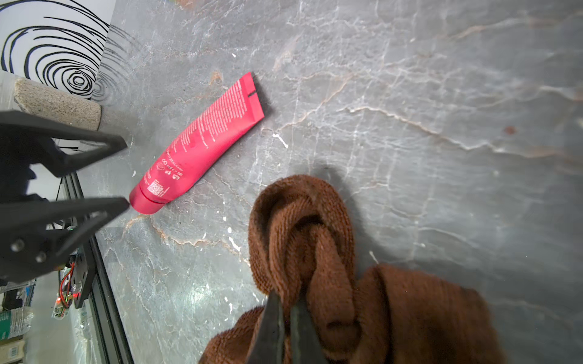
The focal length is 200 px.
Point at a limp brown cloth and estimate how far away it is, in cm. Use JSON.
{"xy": [399, 316], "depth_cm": 6.7}
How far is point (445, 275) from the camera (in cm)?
7.6
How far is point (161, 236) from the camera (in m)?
0.203
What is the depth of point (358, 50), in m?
0.106
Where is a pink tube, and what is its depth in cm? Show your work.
Pixel: (235, 112)
Edges: (183, 131), (213, 162)
Size in pixels = √((213 − 183)² + (162 − 131)²) = 43 px
Physical size ≈ 3.2 cm
Depth = focal length × physical size / size in pixels = 200 × 3.2 / 43 = 14.9 cm
